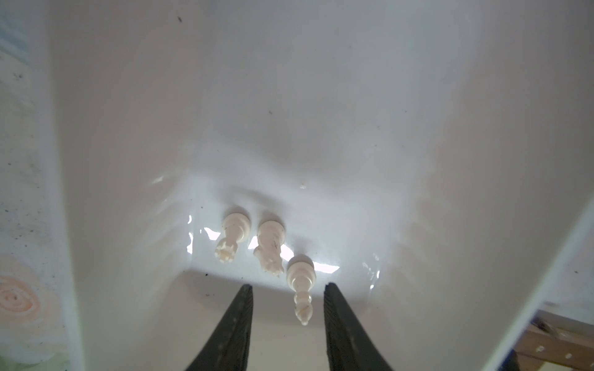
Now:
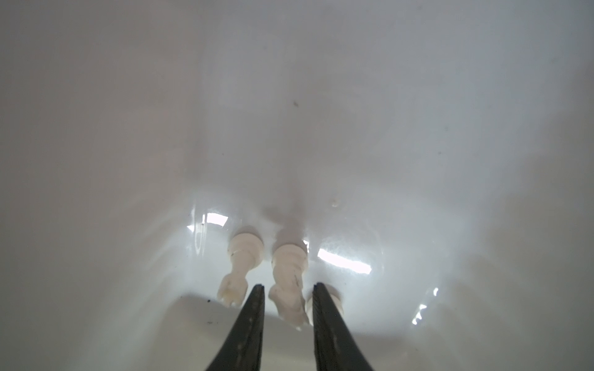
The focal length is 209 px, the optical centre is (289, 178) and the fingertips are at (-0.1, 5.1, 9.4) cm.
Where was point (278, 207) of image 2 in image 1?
[260, 191]
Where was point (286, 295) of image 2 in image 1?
[267, 252]
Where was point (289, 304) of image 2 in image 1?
[269, 258]
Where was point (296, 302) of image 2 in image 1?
[275, 258]
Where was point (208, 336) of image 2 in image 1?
[206, 305]
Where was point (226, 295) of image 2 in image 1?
[221, 253]
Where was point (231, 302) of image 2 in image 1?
[225, 257]
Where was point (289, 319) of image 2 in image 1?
[269, 268]
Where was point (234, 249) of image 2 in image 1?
[226, 224]
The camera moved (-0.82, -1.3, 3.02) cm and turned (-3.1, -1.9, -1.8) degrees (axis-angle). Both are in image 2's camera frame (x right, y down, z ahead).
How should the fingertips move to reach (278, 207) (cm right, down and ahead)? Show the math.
Same point in image 1: (260, 191)
Lens distortion: small
Without the rotation = (260, 191) rotated by (3.1, 1.9, 1.8) degrees = (267, 179)
Parallax in y = 179 - 207 = -28 px
Pixels from centre = 179 - 178 = 1 px
Depth = (focal length · move down - pixels from centre · move ahead) / parallax = (209 · (-1.3) - 1 · 3.02) / (-28) = (-271.7 - 3.02) / (-28) = -274.72 / (-28) = 9.8 cm
Right of the camera = (x - centre x) · depth / focal length = (278 - 289) · 9.8 / 209 = -0.5 cm
Down from the camera = (y - centre y) · depth / focal length = (207 - 178) · 9.8 / 209 = 1.4 cm
Offset = (right, down, depth) - fingertips = (-0.5, 1.4, 9.8) - (-0.1, 5.1, 9.4) = (-0.4, -3.7, 0.4) cm
Is that point where the fingertips would close? no
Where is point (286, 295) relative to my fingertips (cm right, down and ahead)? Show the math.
Same point in image 1: (267, 252)
Lens distortion: small
Without the rotation = (267, 252) rotated by (3.1, 1.9, 1.8) degrees = (272, 239)
Parallax in y = 239 - 295 = -56 px
Pixels from centre = 239 - 178 = 61 px
Depth = (focal length · move down - pixels from centre · move ahead) / parallax = (209 · (-1.3) - 61 · 3.02) / (-56) = (-271.7 - 184.22) / (-56) = -455.92 / (-56) = 8.1 cm
Right of the camera ≈ -0.1 cm
Down from the camera ≈ 4.3 cm
Offset = (right, down, depth) - fingertips = (-0.1, 4.3, 8.1) - (-0.1, 5.1, 9.4) = (0.0, -0.8, -1.3) cm
Is that point where the fingertips would close? maybe
